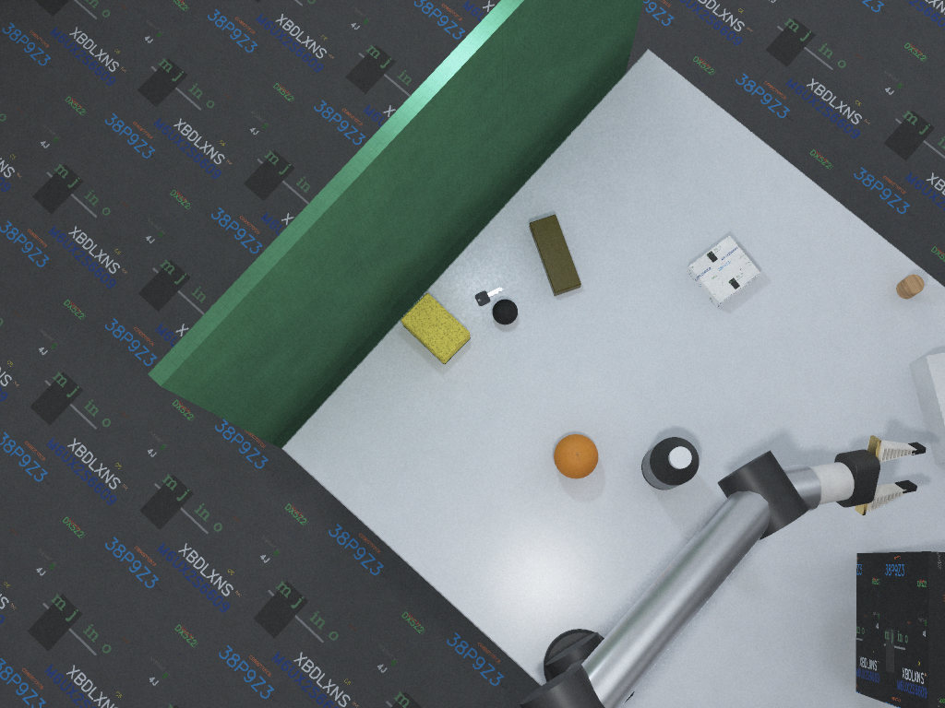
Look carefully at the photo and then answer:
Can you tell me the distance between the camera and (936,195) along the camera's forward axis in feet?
8.953

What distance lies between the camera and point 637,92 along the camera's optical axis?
1883 millimetres

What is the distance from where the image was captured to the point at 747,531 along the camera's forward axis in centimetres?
146.9

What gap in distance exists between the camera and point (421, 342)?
1.810m

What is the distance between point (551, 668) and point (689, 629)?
30.0 cm

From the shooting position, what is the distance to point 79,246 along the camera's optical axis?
2760 mm

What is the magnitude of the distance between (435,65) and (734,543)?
1706 millimetres

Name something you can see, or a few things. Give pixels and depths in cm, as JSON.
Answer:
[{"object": "sponge", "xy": [436, 328], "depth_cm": 178.1}, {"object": "box", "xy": [723, 271], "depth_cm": 179.6}]

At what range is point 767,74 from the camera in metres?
2.793

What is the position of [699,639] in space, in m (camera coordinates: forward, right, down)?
(1.729, 0.337, 0.424)

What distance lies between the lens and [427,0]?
284.9 centimetres

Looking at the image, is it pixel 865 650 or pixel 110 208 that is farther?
pixel 110 208

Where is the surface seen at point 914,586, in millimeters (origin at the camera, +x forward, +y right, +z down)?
(1494, 566, 299)

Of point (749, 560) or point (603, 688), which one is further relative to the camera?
point (749, 560)

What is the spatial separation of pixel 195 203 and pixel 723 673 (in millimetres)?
1689

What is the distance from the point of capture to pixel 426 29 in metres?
2.835

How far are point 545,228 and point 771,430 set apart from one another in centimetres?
46.6
